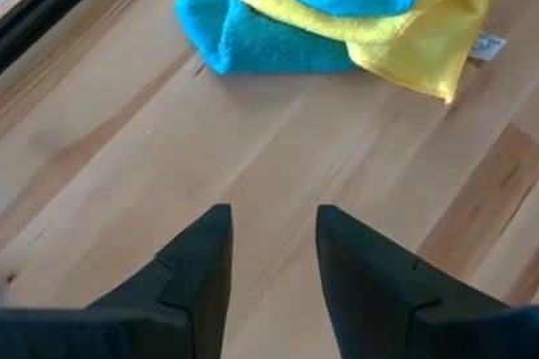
the yellow towel seen at (411, 46) lateral side vs the fingertips:
right
the teal-blue microfiber towel seen at (247, 43) offset above or below gripper aim (wrist camera) (cm; positive means down):
-2.5
the yellow towel seen at (411, 46) vertical alignment error from the tool axis, hand camera (cm; use signs: + is down):
-2.3
the teal-blue microfiber towel seen at (247, 43) ahead of fingertips along the approach axis (cm):
21.6
